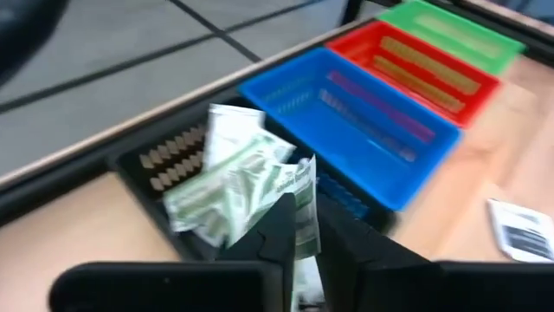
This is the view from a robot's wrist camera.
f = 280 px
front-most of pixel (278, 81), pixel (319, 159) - pixel (319, 159)
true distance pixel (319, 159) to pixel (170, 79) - 1.687m
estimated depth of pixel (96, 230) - 0.199m
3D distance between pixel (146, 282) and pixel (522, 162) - 0.381m
